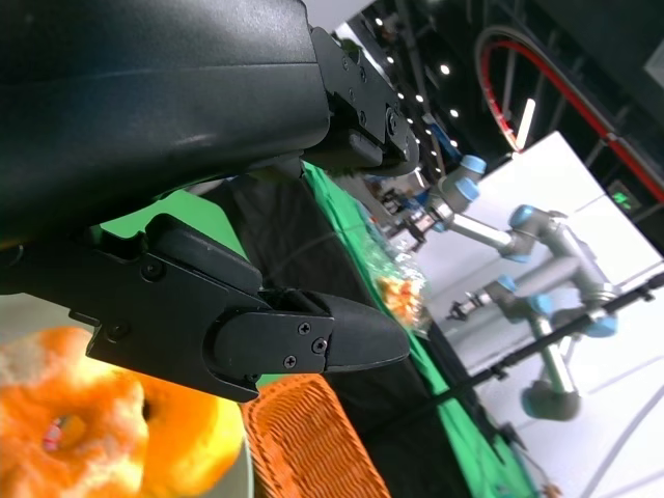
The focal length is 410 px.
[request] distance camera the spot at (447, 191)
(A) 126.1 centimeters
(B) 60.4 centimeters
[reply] A
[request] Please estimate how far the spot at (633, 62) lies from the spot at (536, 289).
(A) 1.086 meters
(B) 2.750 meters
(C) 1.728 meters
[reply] B
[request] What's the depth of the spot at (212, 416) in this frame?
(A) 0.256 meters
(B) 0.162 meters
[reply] A
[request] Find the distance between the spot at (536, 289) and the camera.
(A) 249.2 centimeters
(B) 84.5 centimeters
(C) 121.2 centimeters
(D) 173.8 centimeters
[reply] D
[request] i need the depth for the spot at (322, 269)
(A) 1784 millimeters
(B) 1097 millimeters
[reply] B
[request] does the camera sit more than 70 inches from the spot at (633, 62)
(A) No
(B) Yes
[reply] B
